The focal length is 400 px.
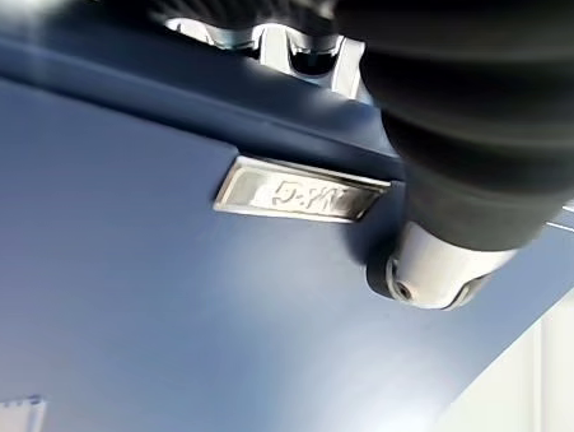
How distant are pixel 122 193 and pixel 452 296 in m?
0.080

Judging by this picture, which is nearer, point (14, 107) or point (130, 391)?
point (14, 107)

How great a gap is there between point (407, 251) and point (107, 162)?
0.071m

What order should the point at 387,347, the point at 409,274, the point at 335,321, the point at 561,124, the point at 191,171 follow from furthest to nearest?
1. the point at 387,347
2. the point at 335,321
3. the point at 409,274
4. the point at 191,171
5. the point at 561,124

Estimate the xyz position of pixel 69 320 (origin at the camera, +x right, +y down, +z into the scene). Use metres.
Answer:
(-0.046, 0.022, 0.082)

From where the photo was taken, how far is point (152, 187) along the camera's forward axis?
7.6 cm

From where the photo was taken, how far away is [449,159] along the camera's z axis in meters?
0.069

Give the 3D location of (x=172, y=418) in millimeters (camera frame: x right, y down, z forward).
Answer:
(-38, 67, 127)

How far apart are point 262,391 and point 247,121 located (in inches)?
4.22

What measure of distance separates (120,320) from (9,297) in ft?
0.076

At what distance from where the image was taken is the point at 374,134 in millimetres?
100

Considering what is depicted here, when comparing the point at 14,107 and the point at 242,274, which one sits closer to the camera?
the point at 14,107

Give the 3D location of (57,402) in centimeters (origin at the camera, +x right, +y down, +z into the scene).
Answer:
(-5.6, 4.5, 9.4)

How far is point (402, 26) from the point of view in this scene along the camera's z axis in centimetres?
5.7

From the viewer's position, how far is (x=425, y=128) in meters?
0.069

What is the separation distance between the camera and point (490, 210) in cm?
7.5

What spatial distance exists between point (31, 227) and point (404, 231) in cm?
8.2

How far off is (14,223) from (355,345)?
0.124 m

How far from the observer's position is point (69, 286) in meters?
0.078

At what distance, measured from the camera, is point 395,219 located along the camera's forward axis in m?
0.108

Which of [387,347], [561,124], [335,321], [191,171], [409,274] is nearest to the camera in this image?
[561,124]

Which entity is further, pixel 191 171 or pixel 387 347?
pixel 387 347

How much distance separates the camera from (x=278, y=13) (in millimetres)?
84
